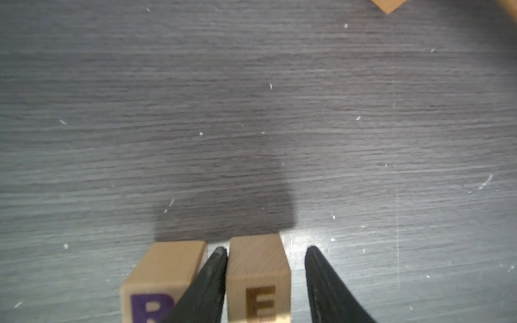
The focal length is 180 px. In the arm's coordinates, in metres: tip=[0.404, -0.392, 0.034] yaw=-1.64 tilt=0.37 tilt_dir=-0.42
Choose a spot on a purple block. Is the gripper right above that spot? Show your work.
Purple block: pixel (164, 299)
Going straight down, the gripper lands at: (261, 259)
Offset right in the image ≈ -0.043 m
Offset up in the image ≈ -0.002 m
Image right, in the arm's axes = (cos(yaw), sin(yaw)) = (cos(-1.64), sin(-1.64)) = (-0.069, -0.998)
Image up, in the arm's axes = (-sin(yaw), cos(yaw)) = (0.998, -0.069)
Move = offset right · image right + offset up · image up = -0.043 · (-0.069, -0.998) + (-0.002) · (0.998, -0.069) = (0.001, 0.043) m
New position = tip + move = (0.404, -0.392) + (0.001, 0.043) = (0.405, -0.349) m
Distance to move = √(0.001² + 0.043²) = 0.043 m
Lined up (within 0.02 m)? 0.043 ≥ 0.02, so no
